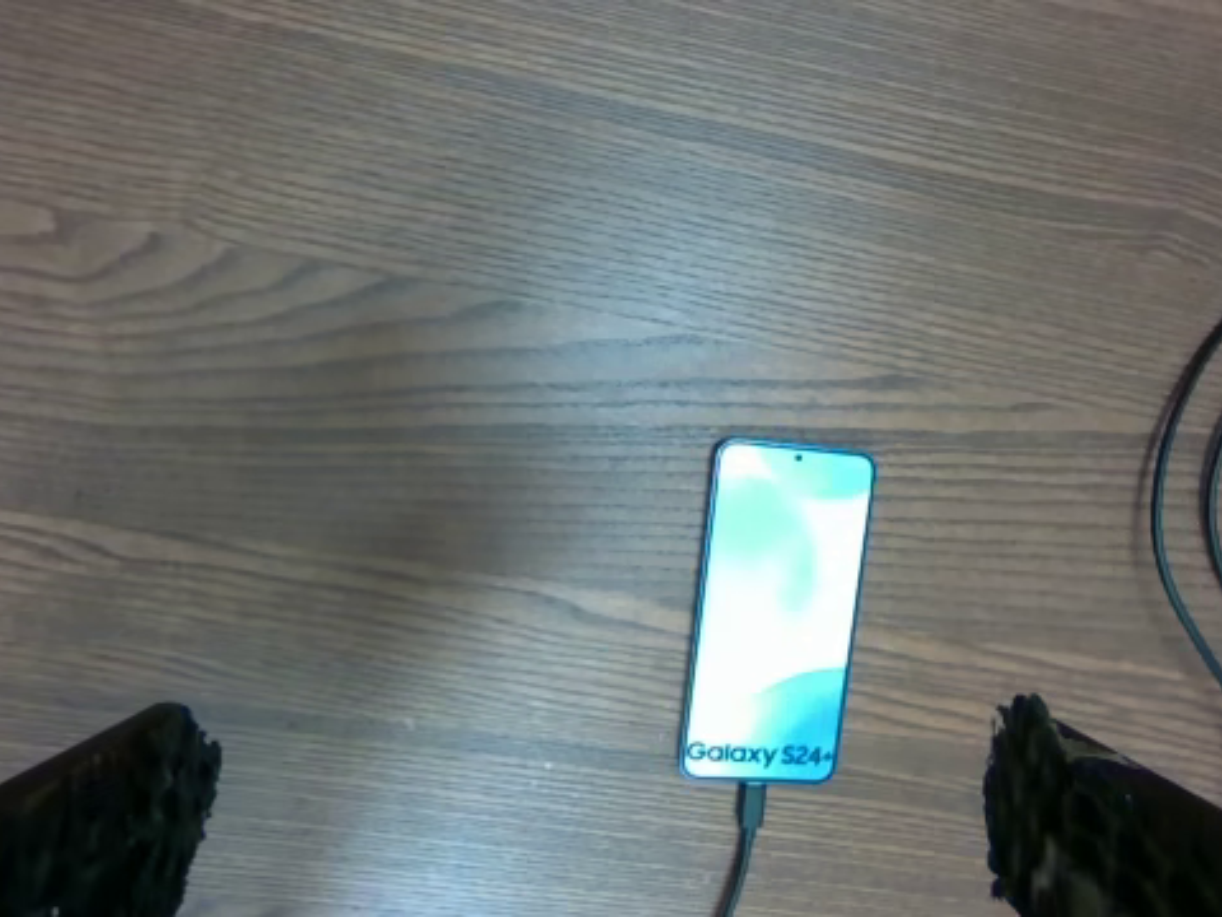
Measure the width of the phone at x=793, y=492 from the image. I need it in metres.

0.073 metres.

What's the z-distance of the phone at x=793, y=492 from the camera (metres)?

0.373 metres.

